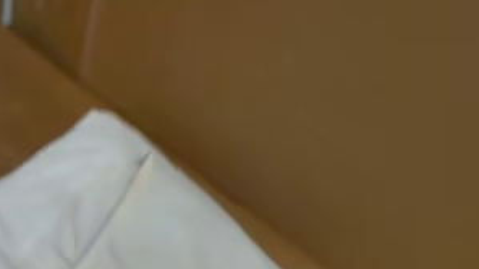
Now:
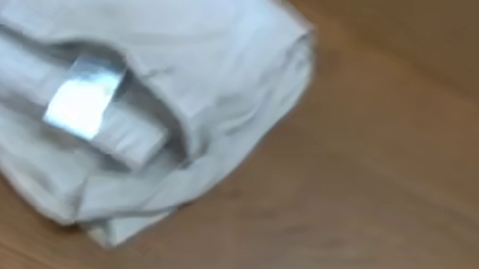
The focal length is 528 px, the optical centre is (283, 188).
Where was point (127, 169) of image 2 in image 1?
out of view
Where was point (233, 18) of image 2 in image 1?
out of view
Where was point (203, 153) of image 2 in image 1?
out of view
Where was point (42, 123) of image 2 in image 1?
out of view
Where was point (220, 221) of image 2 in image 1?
out of view
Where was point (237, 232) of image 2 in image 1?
out of view
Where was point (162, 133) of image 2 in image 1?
out of view
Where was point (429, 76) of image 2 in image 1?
out of view
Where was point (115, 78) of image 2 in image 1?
out of view
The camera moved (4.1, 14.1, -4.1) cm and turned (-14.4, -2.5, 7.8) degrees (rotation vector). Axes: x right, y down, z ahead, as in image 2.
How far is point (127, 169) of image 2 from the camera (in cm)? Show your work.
Same point in image 1: out of view, so can't triangulate
Estimated depth ≈ 38.6 cm
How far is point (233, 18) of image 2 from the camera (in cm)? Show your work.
Same point in image 1: out of view, so can't triangulate
Estimated depth ≈ 44.5 cm
